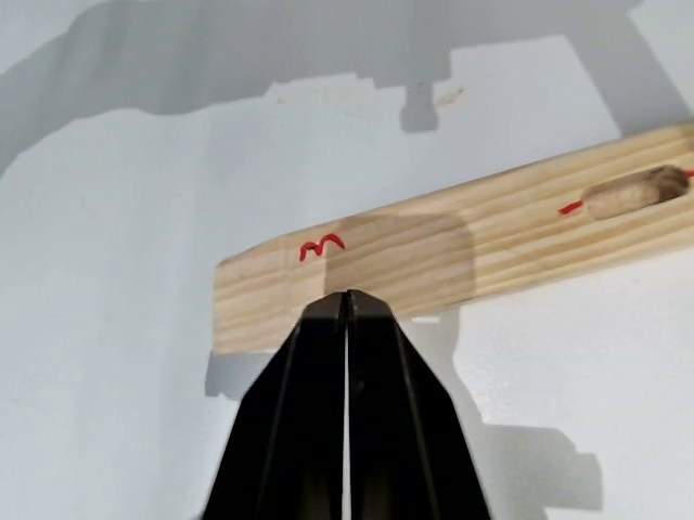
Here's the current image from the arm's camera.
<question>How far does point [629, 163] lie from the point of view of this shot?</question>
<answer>Its depth is about 105 millimetres.</answer>
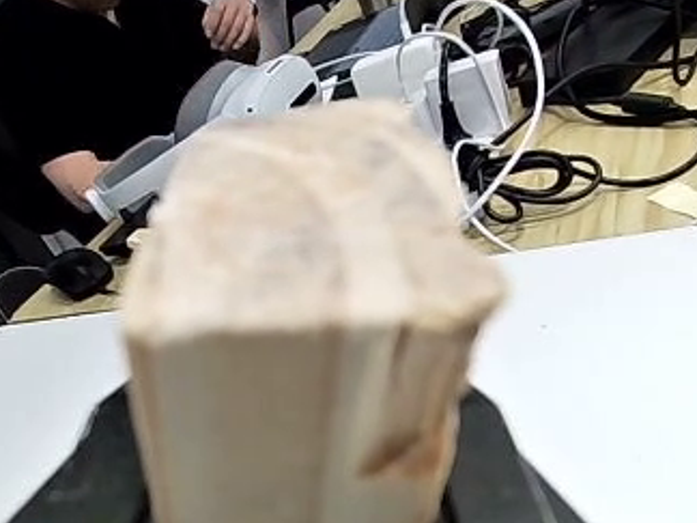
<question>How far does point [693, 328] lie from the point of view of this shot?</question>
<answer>Its depth is about 336 millimetres.</answer>
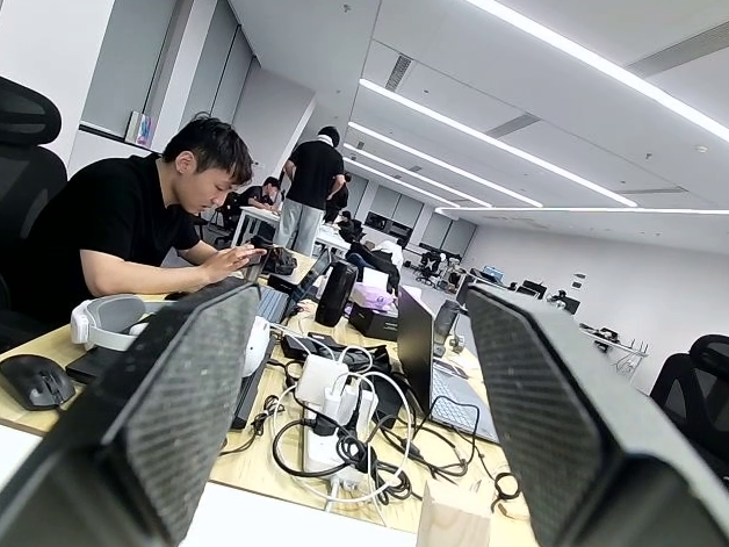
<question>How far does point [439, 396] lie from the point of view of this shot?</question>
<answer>Its depth is about 941 millimetres.</answer>
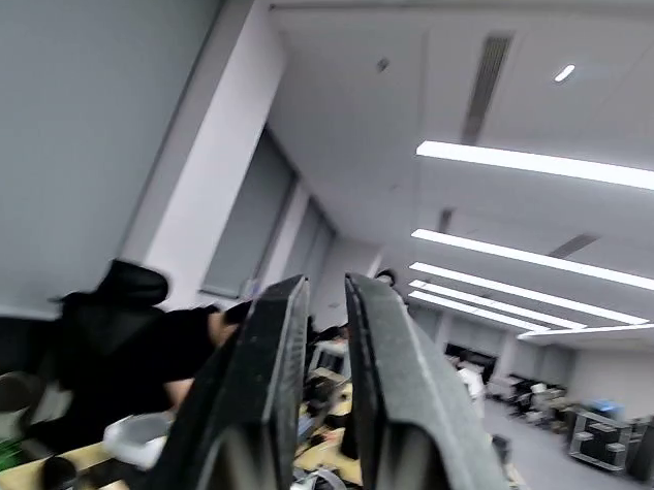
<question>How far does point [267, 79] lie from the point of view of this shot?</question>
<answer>Its depth is about 2046 millimetres.</answer>
